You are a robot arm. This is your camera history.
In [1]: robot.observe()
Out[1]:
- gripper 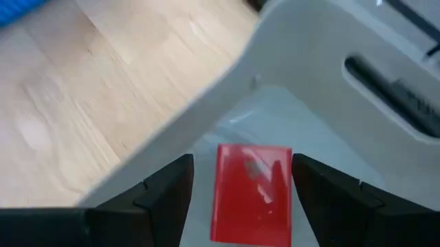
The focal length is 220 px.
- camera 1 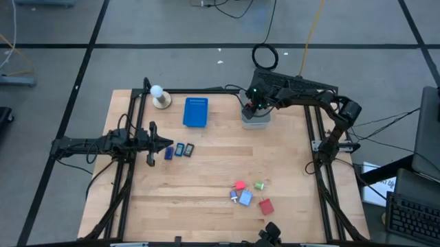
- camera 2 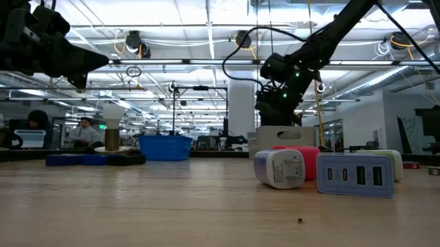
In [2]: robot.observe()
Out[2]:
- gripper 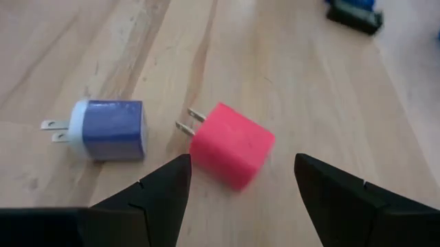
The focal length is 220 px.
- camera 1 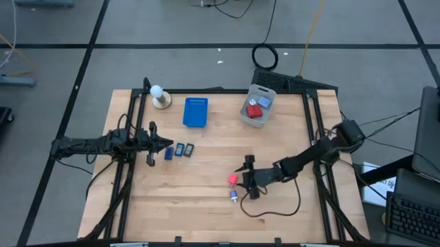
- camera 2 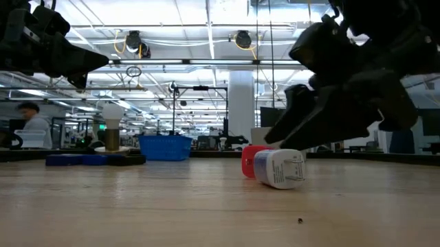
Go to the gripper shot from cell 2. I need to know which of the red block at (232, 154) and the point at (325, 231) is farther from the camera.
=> The red block at (232, 154).
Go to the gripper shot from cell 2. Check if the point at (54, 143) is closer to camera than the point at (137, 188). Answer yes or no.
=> No.
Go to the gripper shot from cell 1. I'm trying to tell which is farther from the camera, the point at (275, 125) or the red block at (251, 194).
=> The point at (275, 125).
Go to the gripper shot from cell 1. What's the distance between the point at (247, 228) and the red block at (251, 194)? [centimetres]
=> Approx. 1.7 centimeters.
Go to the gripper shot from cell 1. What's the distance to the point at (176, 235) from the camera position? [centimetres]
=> Approx. 8.0 centimeters.
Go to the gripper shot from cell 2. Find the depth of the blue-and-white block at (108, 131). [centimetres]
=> Approx. 11.6 centimeters.
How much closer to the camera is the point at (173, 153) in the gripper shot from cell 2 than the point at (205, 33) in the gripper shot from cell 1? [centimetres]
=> 4.2 centimeters.
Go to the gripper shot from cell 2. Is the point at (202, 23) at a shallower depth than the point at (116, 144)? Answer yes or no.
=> No.
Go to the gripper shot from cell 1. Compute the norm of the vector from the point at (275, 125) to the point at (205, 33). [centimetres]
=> Approx. 9.6 centimeters.
